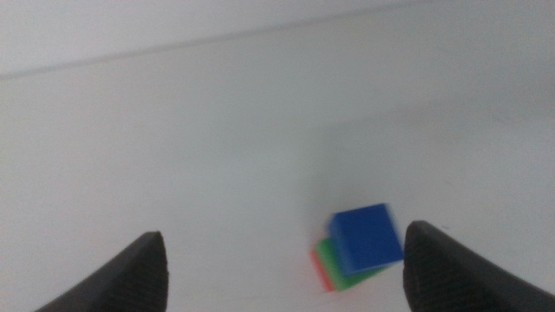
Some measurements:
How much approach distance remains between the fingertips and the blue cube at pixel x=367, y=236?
7.3 inches
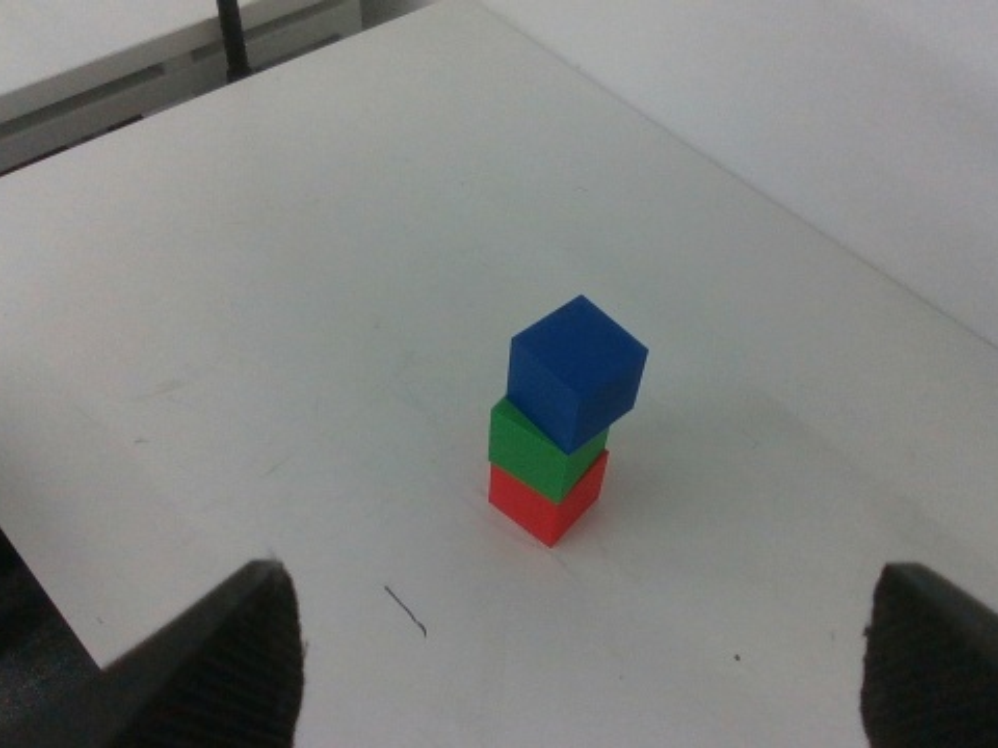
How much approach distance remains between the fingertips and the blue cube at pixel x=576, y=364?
13.0 inches
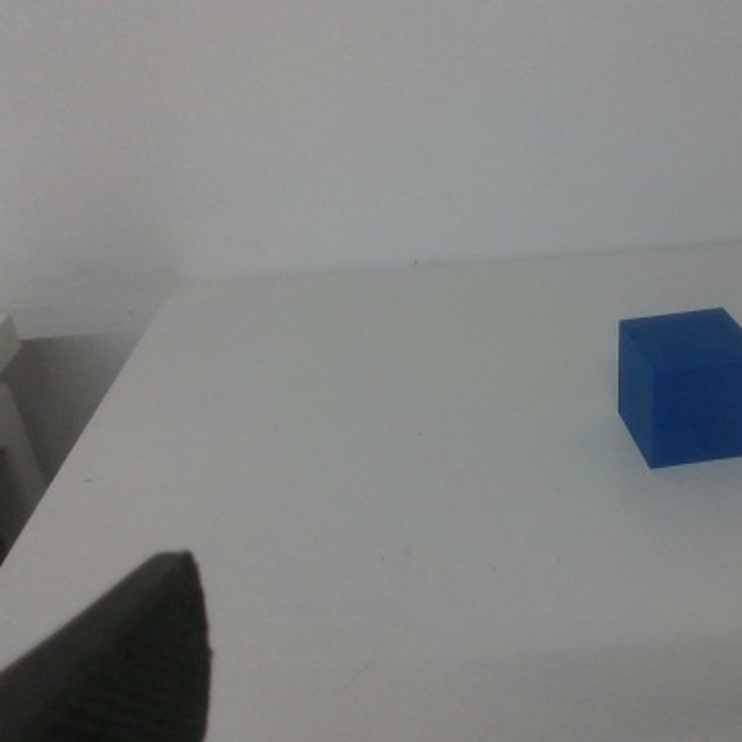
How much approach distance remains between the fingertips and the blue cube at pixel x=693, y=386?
10.5 inches
